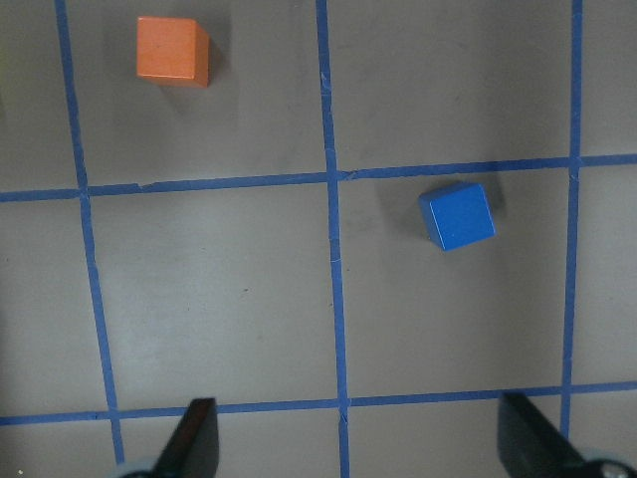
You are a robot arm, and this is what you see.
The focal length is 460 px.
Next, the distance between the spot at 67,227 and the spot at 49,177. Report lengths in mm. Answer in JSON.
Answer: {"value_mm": 51}
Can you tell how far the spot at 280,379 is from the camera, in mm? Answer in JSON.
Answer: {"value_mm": 488}
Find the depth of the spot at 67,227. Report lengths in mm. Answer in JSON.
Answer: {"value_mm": 460}
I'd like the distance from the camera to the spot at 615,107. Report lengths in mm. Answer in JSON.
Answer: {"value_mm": 444}
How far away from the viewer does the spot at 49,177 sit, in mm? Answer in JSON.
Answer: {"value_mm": 452}
